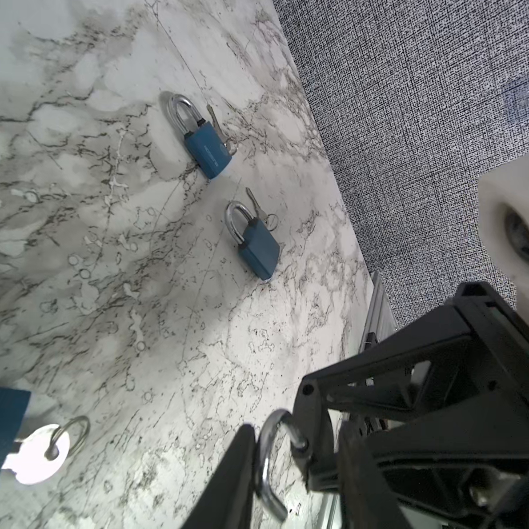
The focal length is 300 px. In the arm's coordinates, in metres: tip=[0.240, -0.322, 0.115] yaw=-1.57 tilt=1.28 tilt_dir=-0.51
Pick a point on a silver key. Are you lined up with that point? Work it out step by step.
Silver key: at (29, 463)
Going straight down, the gripper lands at: (100, 447)
Offset right in the image ≈ -0.027 m
Offset up in the image ≈ -0.005 m
Image right, in the arm's axes = (cos(yaw), sin(yaw)) = (cos(-1.57), sin(-1.57)) = (0.001, -1.000)
Image up, in the arm's axes = (-sin(yaw), cos(yaw)) = (1.000, 0.001)
Move = offset right · image right + offset up · image up = -0.027 · (0.001, -1.000) + (-0.005) · (1.000, 0.001) = (-0.005, 0.027) m
Goal = tip + move = (0.240, -0.322) + (-0.005, 0.027) = (0.235, -0.295) m
Length of the move = √((-0.005)² + 0.027²) = 0.027 m
Lined up (within 0.02 m)? 0.027 ≥ 0.02, so no
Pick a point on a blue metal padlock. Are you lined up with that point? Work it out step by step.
Blue metal padlock: at (257, 244)
Going straight down, the gripper lands at: (100, 447)
Offset right in the image ≈ 0.085 m
Offset up in the image ≈ 0.153 m
Image right, in the arm's axes = (cos(yaw), sin(yaw)) = (cos(-1.57), sin(-1.57)) = (0.001, -1.000)
Image up, in the arm's axes = (-sin(yaw), cos(yaw)) = (1.000, 0.001)
Move = offset right · image right + offset up · image up = 0.085 · (0.001, -1.000) + 0.153 · (1.000, 0.001) = (0.153, -0.085) m
Goal = tip + move = (0.240, -0.322) + (0.153, -0.085) = (0.393, -0.407) m
Length of the move = √(0.153² + (-0.085)²) = 0.175 m
Lined up (within 0.02 m)? 0.175 ≥ 0.02, so no
